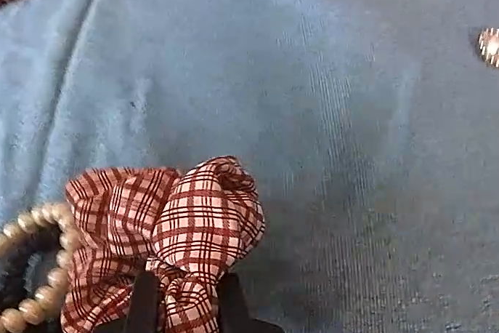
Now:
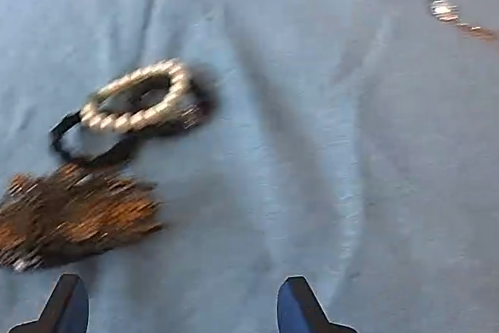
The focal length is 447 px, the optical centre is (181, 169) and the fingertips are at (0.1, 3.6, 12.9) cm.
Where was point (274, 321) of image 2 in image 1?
out of view
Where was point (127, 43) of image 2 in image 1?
[23, 158]
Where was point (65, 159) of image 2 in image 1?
out of view
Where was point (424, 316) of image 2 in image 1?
out of view
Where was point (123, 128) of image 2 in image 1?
out of view
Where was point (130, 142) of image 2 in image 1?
out of view
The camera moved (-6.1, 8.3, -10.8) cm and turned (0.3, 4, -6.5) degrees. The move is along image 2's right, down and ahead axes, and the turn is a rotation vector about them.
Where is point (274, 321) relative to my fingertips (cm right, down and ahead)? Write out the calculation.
Same point in image 1: out of view, so can't triangulate
Estimated depth ≈ 18.5 cm
Right of the camera ≈ 4.1 cm
Down from the camera ≈ 6.7 cm
From the fingertips = (right, down, depth) − fingertips = (4.1, 6.7, 18.5) − (0.1, 3.6, 12.9) = (4.0, 3.1, 5.6) cm
Between the fingers? no
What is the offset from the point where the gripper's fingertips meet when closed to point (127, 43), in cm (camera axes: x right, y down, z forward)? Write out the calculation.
Same point in image 1: (23, 158)
Lens distortion: small
Without the rotation = (23, 158) rotated by (-0.3, -4, 6.5) degrees = (-11, 140)
Parallax in x = -11 − 127 = -138 px
Pixels from centre = -11 − 181 = -192 px
Depth = (focal length × move right − pixels from centre × move ahead) / parallax = (447 × (-6.1) − (-192) × (-10.8)) / (-138) = (-2726.7 − 2073.6) / (-138) = -4800.3 / (-138) = 34.8 cm
Right of the camera ≈ -4.4 cm
Down from the camera ≈ -10.1 cm
From the fingertips = (right, down, depth) − fingertips = (-4.4, -10.1, 34.8) − (0.1, 3.6, 12.9) = (-4.5, -13.7, 21.9) cm
Between the fingers? no
